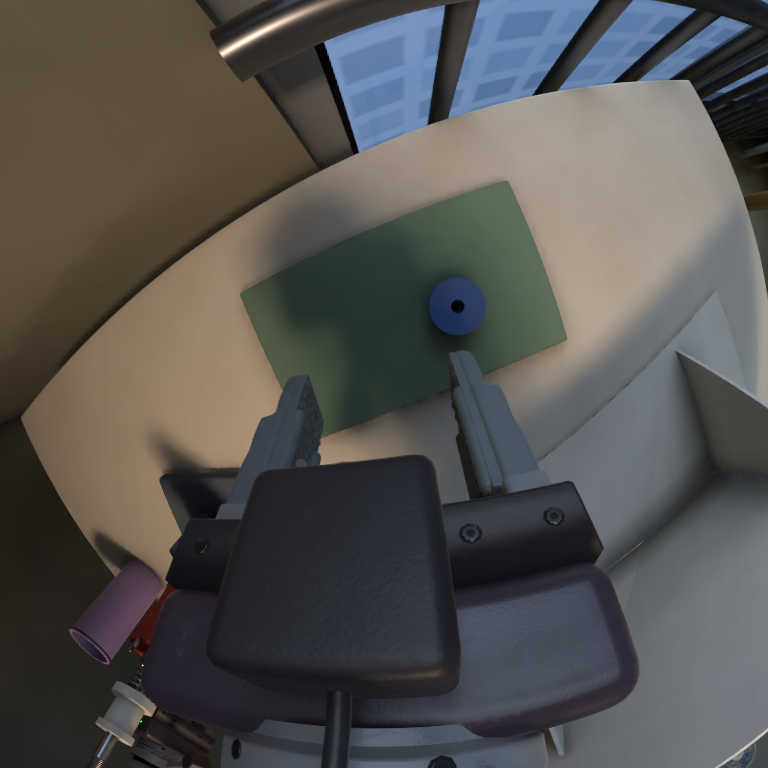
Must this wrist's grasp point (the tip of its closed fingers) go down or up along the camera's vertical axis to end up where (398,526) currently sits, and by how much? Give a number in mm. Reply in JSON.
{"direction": "down", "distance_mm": 17}

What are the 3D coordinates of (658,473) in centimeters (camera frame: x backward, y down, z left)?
(-27.2, 9.1, -27.9)

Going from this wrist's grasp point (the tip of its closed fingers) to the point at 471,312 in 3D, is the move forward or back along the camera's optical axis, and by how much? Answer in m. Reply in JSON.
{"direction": "forward", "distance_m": 0.065}

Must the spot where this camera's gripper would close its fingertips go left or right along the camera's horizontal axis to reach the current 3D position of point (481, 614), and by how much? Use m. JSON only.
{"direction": "right", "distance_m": 0.017}

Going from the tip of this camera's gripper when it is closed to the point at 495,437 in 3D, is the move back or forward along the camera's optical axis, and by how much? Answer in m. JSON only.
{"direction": "back", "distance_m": 0.060}

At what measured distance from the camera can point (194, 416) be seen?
28.2 cm

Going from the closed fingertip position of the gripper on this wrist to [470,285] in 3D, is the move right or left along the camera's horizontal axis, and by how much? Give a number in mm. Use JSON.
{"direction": "right", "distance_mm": 57}

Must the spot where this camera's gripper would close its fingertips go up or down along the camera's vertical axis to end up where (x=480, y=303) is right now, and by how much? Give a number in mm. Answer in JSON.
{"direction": "up", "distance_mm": 55}

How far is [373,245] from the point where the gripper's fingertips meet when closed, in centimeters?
12.6

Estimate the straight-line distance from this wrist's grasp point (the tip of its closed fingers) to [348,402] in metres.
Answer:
0.108

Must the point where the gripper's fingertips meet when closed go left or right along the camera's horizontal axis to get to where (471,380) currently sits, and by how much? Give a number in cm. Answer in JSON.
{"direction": "right", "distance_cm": 3.3}

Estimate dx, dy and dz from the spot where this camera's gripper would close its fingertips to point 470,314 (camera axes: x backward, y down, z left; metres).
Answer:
(-0.065, -0.048, -0.058)

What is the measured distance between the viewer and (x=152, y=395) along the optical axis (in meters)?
0.279

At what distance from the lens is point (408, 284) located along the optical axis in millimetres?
240

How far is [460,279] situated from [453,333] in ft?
0.118

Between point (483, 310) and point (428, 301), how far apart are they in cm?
3.7

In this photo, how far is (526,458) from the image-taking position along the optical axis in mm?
89

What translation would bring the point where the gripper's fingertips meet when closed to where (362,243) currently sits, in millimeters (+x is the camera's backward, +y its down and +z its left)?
(-76, -102, 14)

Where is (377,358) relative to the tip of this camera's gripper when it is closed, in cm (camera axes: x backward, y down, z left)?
(-9.5, -2.1, 0.4)

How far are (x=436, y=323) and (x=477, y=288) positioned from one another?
3.6cm
